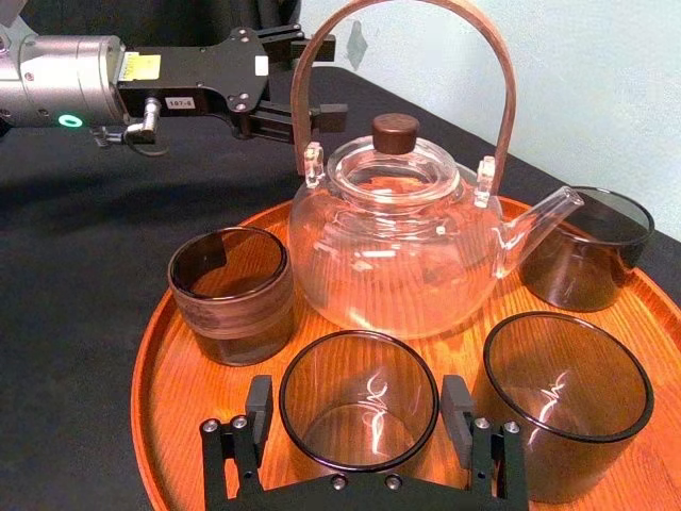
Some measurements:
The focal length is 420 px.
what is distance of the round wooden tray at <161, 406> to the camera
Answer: 23.6 centimeters.
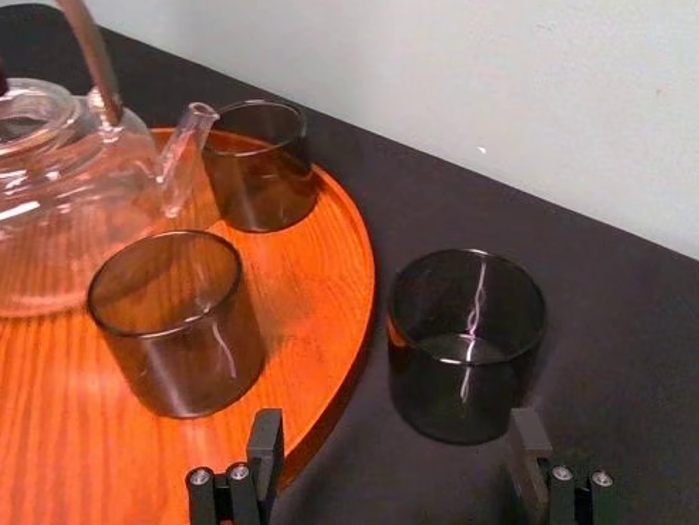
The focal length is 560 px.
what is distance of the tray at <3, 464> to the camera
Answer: 24.9 centimeters.
